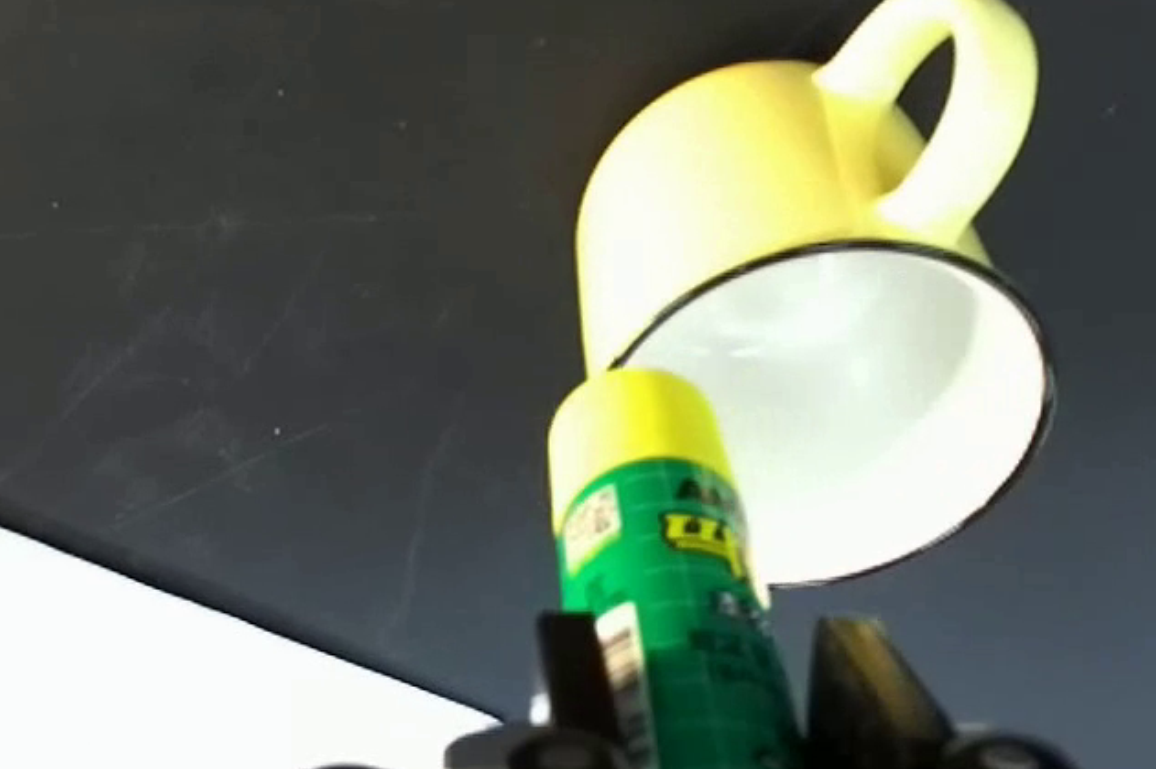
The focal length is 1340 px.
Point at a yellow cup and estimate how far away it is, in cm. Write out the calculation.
Pixel: (871, 431)
Opposite edges: (802, 63), (826, 577)
Span in the image = √((826 − 802)² + (577 − 63)²) = 515 px
Actual span ≈ 11.6 cm
Depth = focal length × actual span ÷ span in the image = 1340 × 11.6 ÷ 515 = 30.2 cm
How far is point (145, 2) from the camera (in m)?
0.299
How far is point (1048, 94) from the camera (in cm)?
32.1
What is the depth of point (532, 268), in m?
0.352
